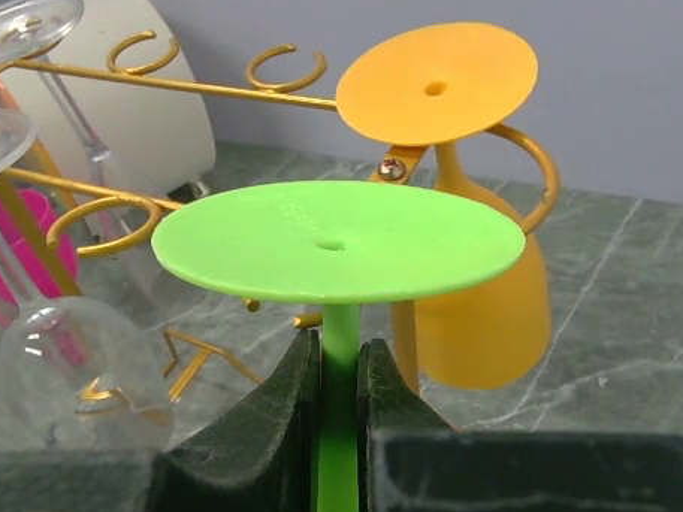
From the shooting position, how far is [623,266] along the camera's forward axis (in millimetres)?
577

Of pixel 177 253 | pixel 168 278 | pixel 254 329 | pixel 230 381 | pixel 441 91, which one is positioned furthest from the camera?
pixel 168 278

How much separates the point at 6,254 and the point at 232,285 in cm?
18.0

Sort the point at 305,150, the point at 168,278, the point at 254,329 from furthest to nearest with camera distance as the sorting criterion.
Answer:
the point at 305,150 > the point at 168,278 > the point at 254,329

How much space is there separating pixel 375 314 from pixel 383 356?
435 mm

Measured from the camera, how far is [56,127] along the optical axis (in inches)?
22.07

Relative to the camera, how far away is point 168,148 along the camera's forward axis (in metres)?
0.646

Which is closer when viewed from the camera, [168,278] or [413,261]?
[413,261]

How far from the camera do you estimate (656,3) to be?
0.507m

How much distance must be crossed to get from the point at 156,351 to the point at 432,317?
388mm

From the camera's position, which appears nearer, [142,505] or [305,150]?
[142,505]

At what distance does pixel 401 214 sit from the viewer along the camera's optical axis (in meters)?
0.139

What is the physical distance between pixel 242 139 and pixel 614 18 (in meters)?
0.494

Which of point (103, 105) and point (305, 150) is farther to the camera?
point (305, 150)

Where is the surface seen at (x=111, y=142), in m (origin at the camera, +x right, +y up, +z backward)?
(-0.228, 0.112, -0.598)

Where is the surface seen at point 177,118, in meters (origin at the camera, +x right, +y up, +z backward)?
(-0.173, 0.145, -0.634)

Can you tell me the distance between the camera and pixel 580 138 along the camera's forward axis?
626mm

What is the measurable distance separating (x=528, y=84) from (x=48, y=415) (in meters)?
0.250

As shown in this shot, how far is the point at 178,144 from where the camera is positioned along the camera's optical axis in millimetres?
651

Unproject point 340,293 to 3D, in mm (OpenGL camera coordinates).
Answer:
(0, -7, -107)

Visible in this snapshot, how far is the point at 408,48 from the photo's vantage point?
0.238 metres

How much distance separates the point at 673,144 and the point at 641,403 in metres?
0.280

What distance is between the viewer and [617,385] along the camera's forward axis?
0.485 m
